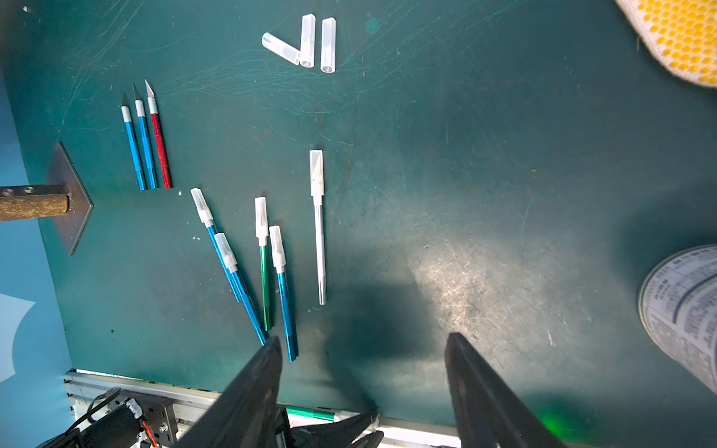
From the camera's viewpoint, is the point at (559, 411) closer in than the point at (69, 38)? Yes.
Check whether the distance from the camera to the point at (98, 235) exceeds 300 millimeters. Yes.
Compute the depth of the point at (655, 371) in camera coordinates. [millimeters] 162
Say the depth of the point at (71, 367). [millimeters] 547
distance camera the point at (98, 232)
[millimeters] 433
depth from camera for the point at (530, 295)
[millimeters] 186
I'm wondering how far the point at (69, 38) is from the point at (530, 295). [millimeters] 715
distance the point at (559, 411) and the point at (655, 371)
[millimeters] 64
